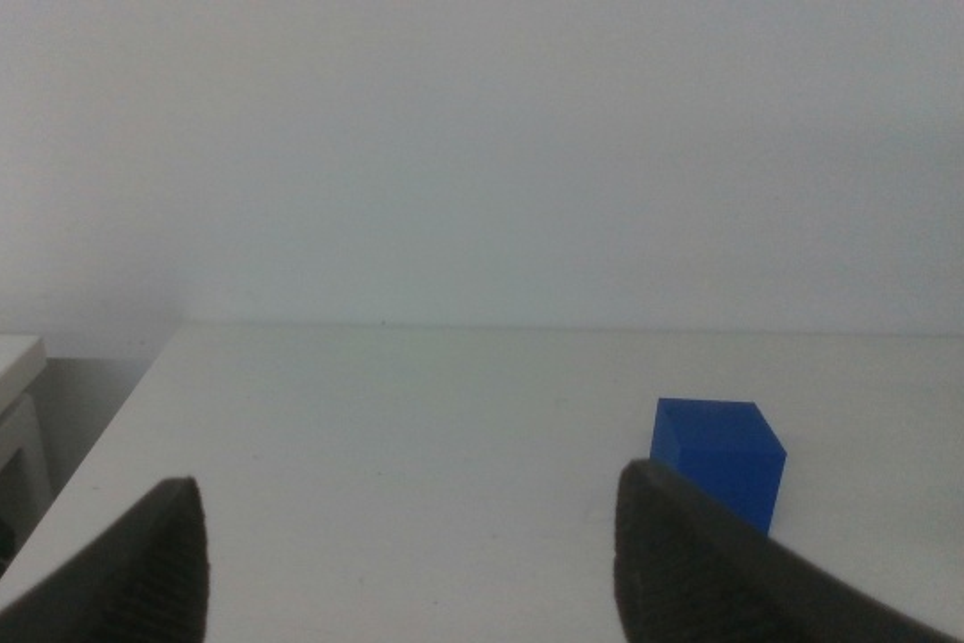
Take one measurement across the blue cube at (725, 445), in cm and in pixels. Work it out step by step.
True size ≈ 7.1 cm
Edges: (659, 400), (779, 483)
Size in pixels = √((779 - 659)² + (483 - 400)²) = 146 px
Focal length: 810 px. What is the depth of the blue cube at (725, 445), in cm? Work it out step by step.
Distance = focal length × true size / size in pixels = 810 × 7.1 / 146 = 39.4 cm
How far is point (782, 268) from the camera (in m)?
0.628
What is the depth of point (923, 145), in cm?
58.4
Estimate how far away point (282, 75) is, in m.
0.596
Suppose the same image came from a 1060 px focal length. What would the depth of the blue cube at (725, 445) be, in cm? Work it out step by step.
Distance = focal length × true size / size in pixels = 1060 × 7.1 / 146 = 51.5 cm
